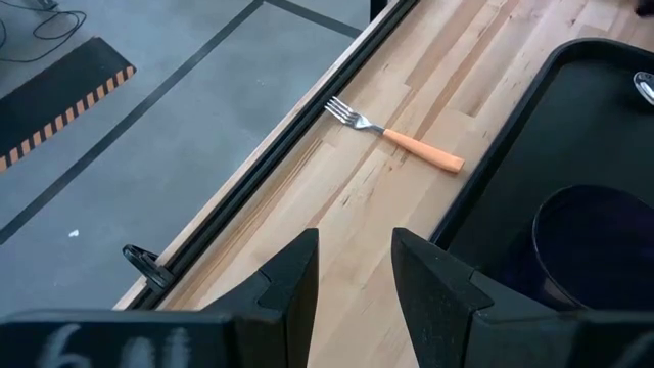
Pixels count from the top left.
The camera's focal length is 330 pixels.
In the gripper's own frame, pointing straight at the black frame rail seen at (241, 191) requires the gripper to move down.
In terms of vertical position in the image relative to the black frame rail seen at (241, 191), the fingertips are further down.
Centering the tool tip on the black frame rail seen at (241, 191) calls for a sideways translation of 12.6 centimeters to the left.
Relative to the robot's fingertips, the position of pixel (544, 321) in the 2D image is lower.
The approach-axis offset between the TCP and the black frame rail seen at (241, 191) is 30.8 centimeters.
